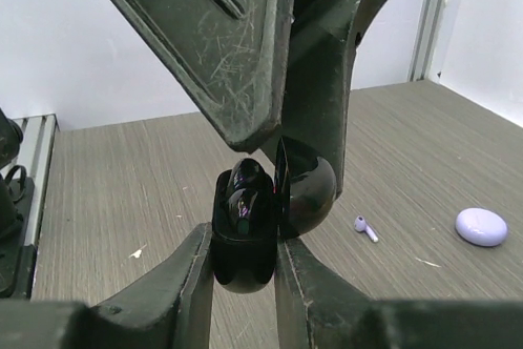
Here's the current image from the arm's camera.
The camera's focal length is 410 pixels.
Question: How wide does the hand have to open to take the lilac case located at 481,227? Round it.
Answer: 5 centimeters

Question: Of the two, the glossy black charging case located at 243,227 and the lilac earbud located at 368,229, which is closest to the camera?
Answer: The glossy black charging case

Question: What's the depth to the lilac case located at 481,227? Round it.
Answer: 42 centimeters

